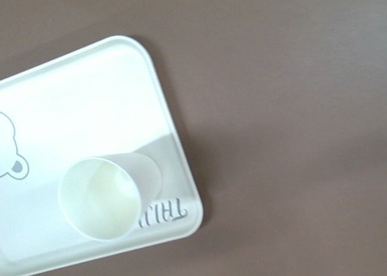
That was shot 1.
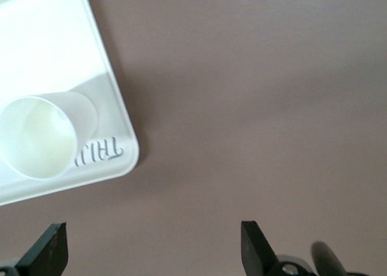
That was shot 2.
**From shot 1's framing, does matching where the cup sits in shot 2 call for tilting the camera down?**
yes

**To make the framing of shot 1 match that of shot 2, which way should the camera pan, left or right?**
right

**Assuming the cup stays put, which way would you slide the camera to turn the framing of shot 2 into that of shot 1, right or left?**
left

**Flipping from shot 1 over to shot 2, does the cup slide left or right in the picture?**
left

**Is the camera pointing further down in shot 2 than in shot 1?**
yes

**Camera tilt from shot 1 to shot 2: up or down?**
down

